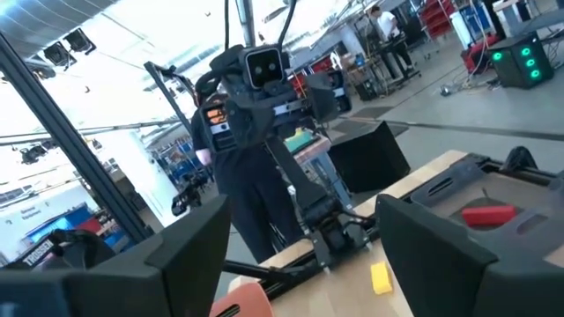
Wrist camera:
From this vantage point, how far off is point (x=493, y=51)? No need to be exact.
~3.0 metres

What's the depth to point (x=426, y=202)? No need to be exact.
~0.5 metres

Estimate how far from the lens point (x=375, y=31) is. No need to be exact.
~5.2 metres

How far back from the lens is point (x=374, y=19)? No need to be exact.
~5.2 metres

Could you estimate how far point (x=448, y=77) is from the camera? No need to be exact.
~4.6 metres

Range to point (x=70, y=142)? No need to be exact.
~0.6 metres

Measure point (x=374, y=19) to point (x=448, y=77), straight line. No need to be exact.
~1.7 metres

How far away from the viewer does point (x=337, y=163) sit? No need to be exact.
~2.7 metres

